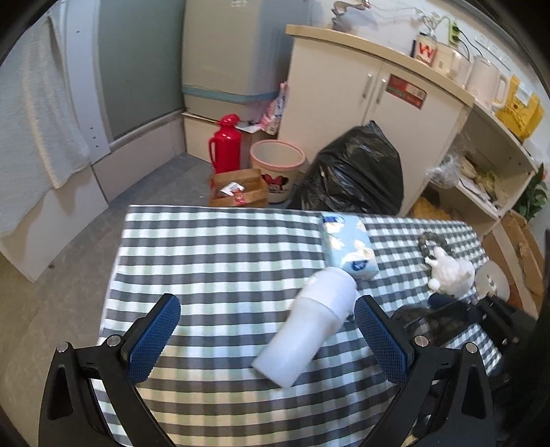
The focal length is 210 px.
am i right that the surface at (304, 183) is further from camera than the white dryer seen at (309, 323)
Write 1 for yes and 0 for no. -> 1
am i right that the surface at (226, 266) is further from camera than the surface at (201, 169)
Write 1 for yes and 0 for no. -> 0
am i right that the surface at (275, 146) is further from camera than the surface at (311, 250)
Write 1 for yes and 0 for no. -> 1
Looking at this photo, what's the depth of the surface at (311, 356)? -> 13.0 cm.
